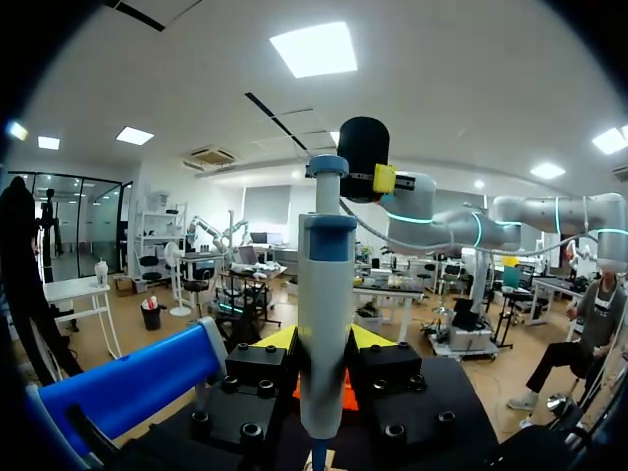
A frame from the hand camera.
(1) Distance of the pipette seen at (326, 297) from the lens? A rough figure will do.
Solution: 9 cm
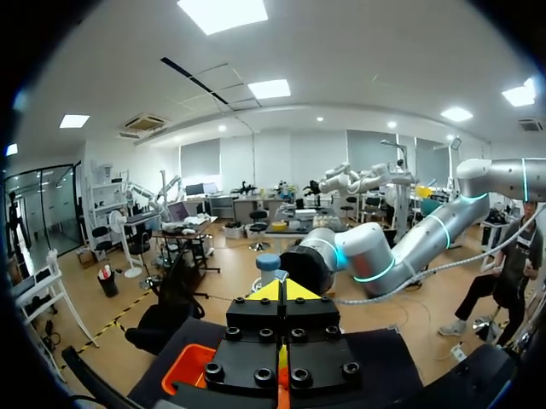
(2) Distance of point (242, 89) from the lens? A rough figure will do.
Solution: 230 cm
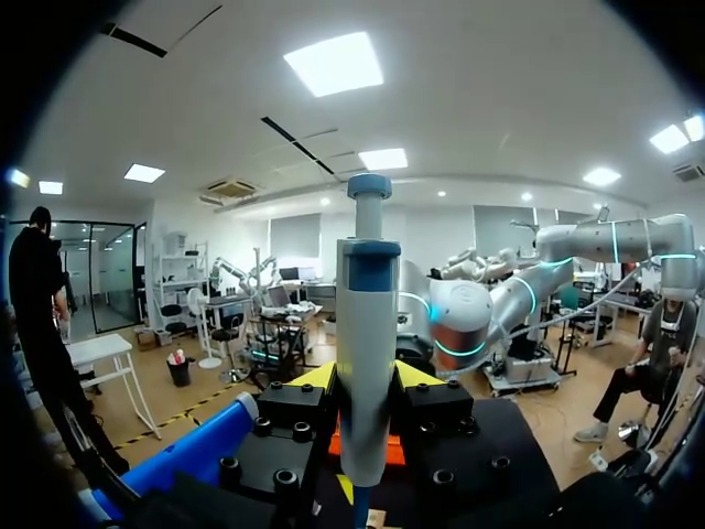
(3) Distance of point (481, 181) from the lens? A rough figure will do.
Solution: 321 cm
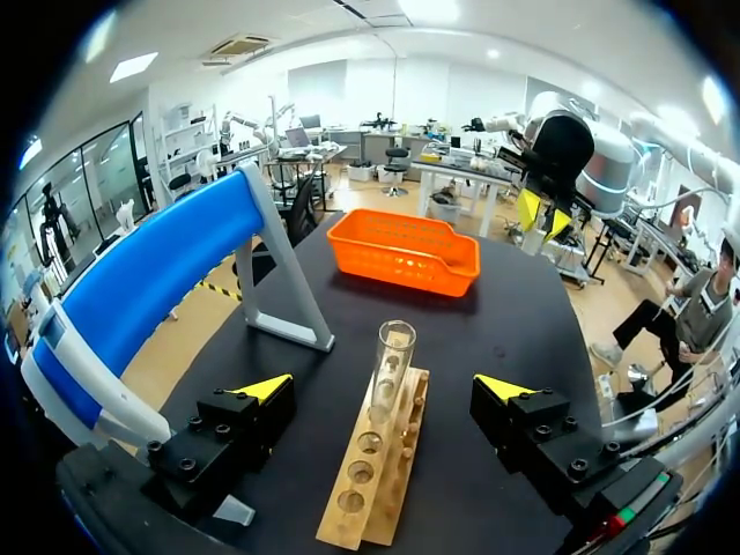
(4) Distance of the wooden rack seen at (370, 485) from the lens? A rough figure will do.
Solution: 16 cm
